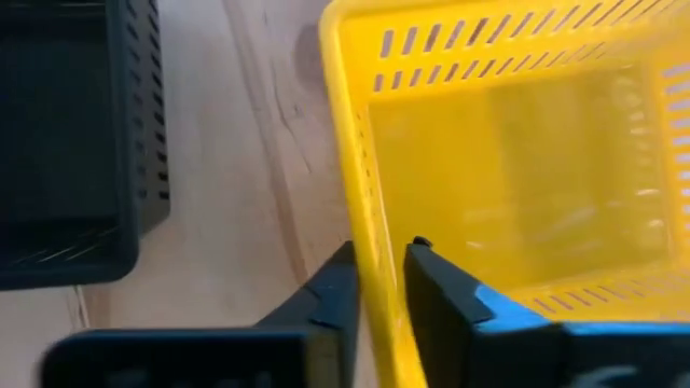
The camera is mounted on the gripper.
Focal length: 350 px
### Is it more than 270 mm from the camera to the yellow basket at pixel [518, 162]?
No.

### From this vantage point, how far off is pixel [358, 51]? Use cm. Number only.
10

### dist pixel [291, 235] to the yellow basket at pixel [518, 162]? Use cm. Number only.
10

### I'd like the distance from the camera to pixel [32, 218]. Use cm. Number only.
13

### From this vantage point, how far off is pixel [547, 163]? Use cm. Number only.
14

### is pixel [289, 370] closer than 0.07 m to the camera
Yes.

